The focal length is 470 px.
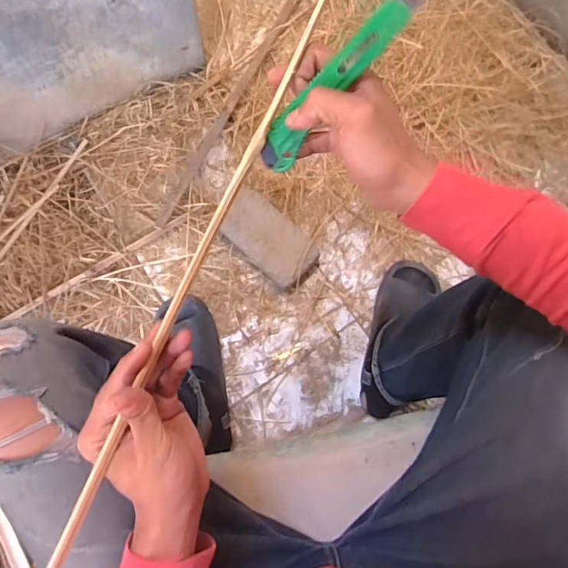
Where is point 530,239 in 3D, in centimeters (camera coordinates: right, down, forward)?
(16.6, -3.2, 32.2)

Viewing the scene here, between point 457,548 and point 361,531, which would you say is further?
point 361,531

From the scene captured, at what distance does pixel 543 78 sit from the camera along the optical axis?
102.7cm

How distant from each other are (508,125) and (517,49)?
185 millimetres

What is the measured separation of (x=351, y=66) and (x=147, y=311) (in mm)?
736

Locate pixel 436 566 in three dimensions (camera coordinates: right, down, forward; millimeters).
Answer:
(146, 268, 486)

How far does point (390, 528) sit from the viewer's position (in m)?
0.51

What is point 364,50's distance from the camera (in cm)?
31.3

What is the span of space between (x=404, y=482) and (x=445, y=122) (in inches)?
31.09

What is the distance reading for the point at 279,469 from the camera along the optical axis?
1.987ft

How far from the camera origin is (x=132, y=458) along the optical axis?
0.33m

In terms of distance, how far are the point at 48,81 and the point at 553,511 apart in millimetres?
967

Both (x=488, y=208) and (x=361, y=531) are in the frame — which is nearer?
(x=488, y=208)

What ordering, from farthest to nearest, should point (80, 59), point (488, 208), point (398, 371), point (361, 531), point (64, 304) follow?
point (64, 304)
point (80, 59)
point (398, 371)
point (361, 531)
point (488, 208)

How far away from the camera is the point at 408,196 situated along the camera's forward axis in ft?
1.09

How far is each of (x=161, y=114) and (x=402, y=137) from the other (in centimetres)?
82.4

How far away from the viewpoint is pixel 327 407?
90.6cm

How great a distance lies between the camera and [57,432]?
38.6cm

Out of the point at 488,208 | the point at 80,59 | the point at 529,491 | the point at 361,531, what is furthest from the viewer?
the point at 80,59

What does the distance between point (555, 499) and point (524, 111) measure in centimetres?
90.4

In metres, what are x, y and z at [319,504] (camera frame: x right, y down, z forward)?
(0.042, 0.264, 0.601)

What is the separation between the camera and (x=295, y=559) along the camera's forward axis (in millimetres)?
511

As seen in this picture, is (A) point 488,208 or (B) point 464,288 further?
(B) point 464,288
